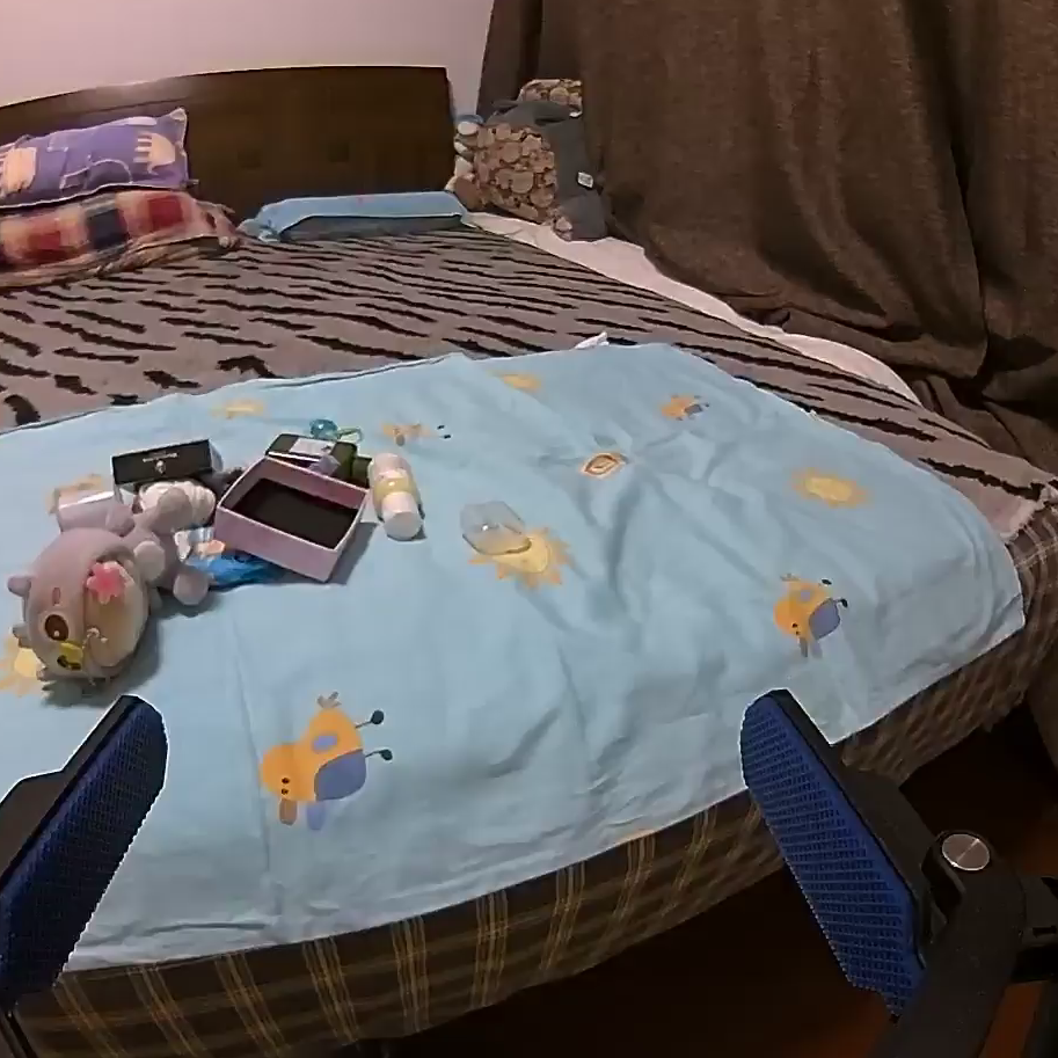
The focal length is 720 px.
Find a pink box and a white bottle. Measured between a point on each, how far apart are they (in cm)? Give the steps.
Pink box: at (290, 515), depth ≈ 44.5 cm
White bottle: at (393, 483), depth ≈ 47.3 cm
Gap in the image plane ≈ 6.7 cm
Depth gap = 47.3 - 44.5 = 2.8 cm
Total distance = √(gap in the image plane² + depth gap²) = √(6.7² + 2.8²) = 7.3 cm
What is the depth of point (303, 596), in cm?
40.1
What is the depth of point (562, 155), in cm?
167.4
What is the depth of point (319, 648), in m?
0.36
